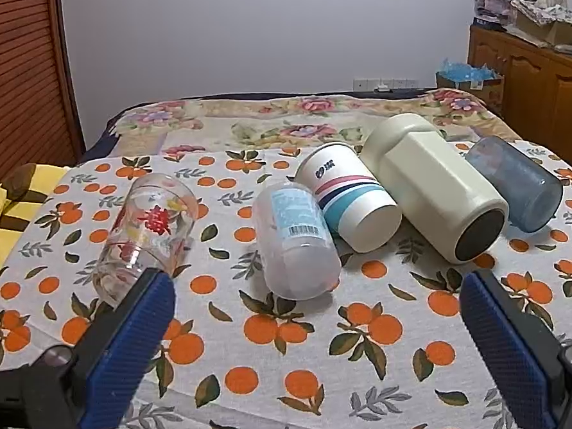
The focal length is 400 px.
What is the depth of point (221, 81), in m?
2.187
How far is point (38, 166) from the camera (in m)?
0.573
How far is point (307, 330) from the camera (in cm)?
25.4
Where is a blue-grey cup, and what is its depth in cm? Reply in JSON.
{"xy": [515, 181], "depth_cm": 34.7}
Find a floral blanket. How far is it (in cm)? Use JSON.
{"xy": [296, 118], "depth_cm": 134.7}
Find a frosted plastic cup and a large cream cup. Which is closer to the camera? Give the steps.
Frosted plastic cup: at (296, 233), depth ≈ 26.6 cm
Large cream cup: at (434, 184), depth ≈ 31.0 cm
Depths: 26.6 < 31.0
Closer: frosted plastic cup
